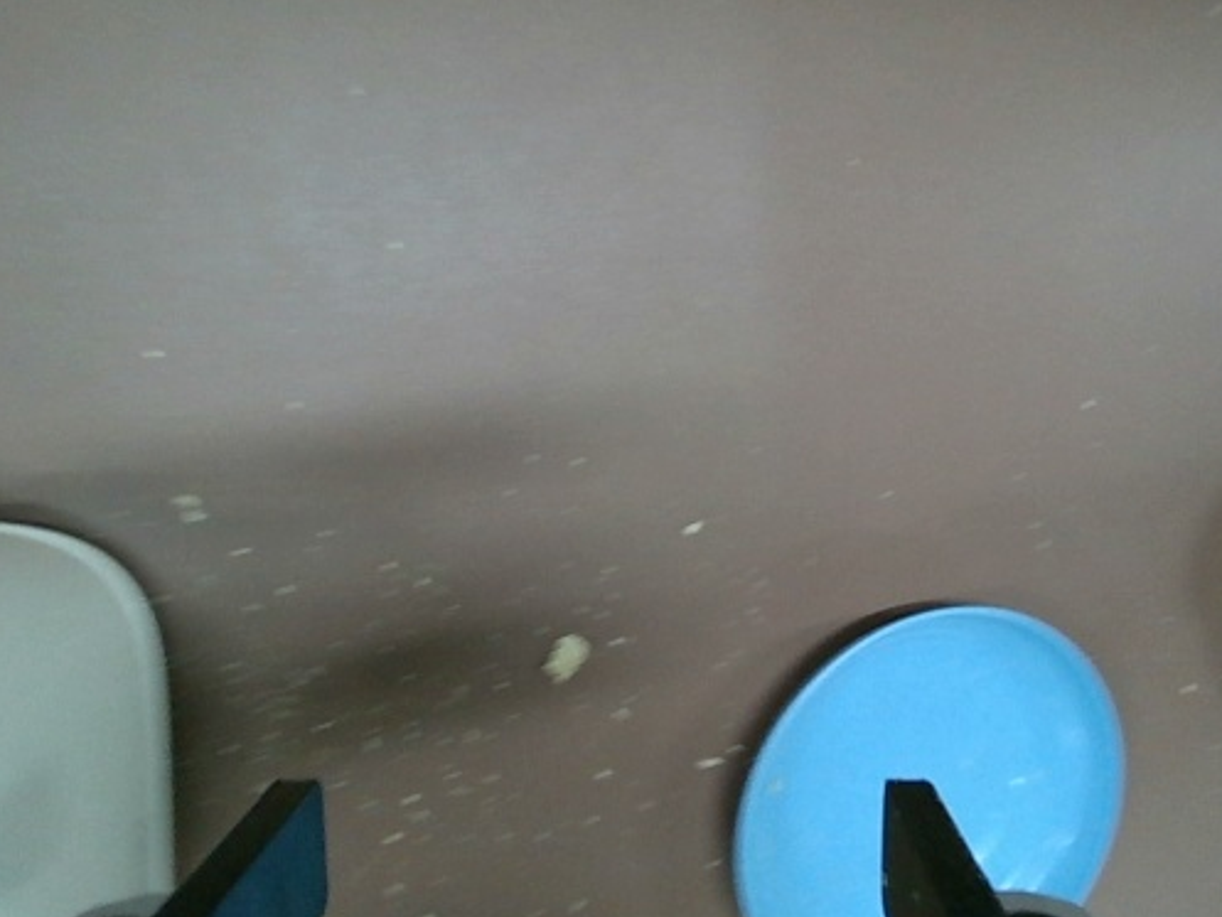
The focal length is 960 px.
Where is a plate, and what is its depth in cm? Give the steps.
Pixel: (967, 699)
Endpoints: (738, 900), (1104, 693)
Span in pixels = sqrt((1104 - 738)^2 + (900 - 693)^2) = 420 px
Actual span ≈ 20.0 cm
Depth = focal length * actual span / span in pixels = 960 * 20.0 / 420 = 45.7 cm
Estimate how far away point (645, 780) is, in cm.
41.8
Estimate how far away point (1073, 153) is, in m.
0.441
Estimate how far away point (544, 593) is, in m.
0.395
